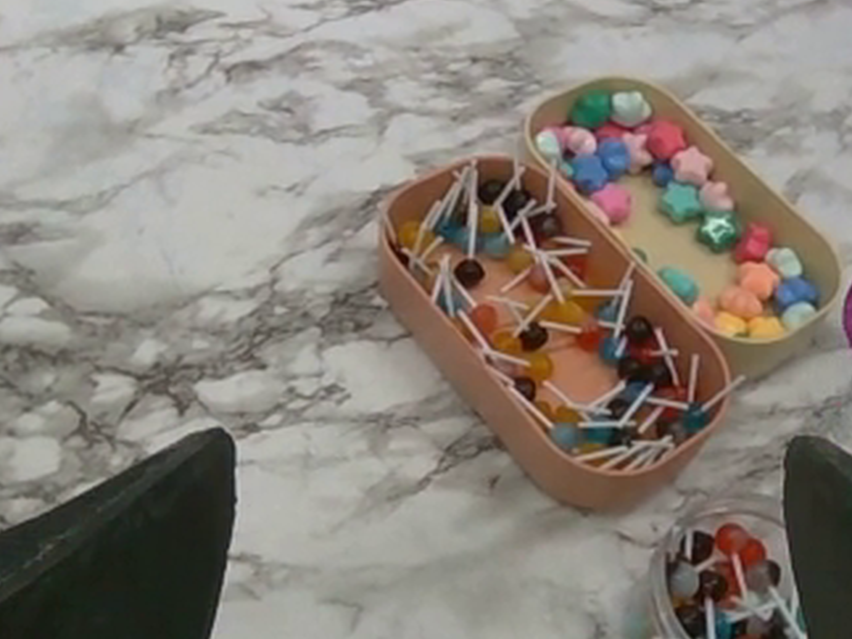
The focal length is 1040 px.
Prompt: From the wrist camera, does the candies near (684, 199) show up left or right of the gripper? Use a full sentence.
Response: Relative to my fingers, the candies near (684, 199) is on my right.

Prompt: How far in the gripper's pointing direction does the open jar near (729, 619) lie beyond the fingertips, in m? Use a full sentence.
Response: The approach-axis offset between the TCP and the open jar near (729, 619) is 0.095 meters.

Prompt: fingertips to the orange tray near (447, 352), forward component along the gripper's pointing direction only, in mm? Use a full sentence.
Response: Measured along the approach axis, the fingertips are short of the orange tray near (447, 352) by 222 millimeters.

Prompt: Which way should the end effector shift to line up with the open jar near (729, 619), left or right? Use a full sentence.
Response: In this image, the open jar near (729, 619) sits on the gripper's right.

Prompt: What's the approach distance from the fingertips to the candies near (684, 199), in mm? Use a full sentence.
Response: The along-axis distance from the fingertips to the candies near (684, 199) works out to 344 millimeters.

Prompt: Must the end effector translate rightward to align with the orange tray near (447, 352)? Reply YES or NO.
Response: NO

